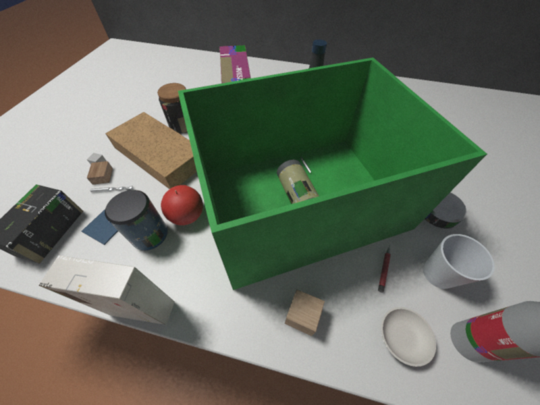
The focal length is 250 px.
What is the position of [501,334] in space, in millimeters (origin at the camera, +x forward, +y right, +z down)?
(331, 303, 173)

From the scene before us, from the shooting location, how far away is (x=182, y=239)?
1.712 feet

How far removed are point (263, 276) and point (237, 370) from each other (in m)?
0.913

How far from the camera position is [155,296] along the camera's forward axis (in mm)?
377

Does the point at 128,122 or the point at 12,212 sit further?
the point at 128,122

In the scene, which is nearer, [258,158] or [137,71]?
[258,158]

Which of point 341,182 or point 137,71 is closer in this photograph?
point 341,182

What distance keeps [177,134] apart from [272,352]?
52.6cm

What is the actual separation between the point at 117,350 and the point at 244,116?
125.2cm

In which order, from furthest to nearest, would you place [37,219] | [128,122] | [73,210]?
[128,122], [73,210], [37,219]

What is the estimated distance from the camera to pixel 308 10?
812 millimetres

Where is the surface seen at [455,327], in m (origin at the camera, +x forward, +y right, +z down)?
(0.418, 0.308, 0.208)

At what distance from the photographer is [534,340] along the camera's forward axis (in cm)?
29.5

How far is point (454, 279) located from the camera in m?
0.417

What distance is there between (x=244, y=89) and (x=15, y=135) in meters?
0.696

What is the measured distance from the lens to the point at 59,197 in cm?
49.6

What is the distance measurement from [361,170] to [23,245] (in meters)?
0.714

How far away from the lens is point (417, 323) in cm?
42.3

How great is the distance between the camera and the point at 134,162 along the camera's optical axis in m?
0.637

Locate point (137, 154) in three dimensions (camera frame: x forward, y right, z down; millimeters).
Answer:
(592, -311, -113)

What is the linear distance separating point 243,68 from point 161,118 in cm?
35.9

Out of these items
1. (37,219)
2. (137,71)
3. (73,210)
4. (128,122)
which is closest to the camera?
(37,219)

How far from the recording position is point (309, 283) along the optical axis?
1.549ft
